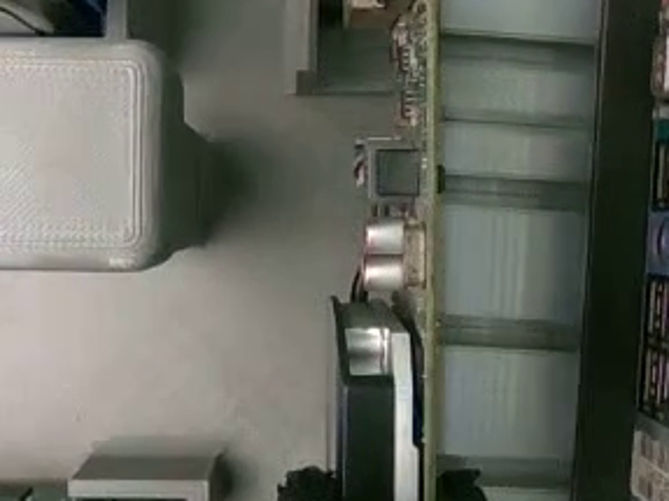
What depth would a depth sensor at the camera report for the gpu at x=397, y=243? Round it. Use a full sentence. The depth of the gpu at x=397, y=243 is 16cm.
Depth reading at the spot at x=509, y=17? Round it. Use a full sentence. In this image, the depth of the spot at x=509, y=17 is roughly 26cm.
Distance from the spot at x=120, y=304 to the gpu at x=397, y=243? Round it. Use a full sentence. A string stretched from the gpu at x=397, y=243 to the spot at x=120, y=304 would measure 12cm.
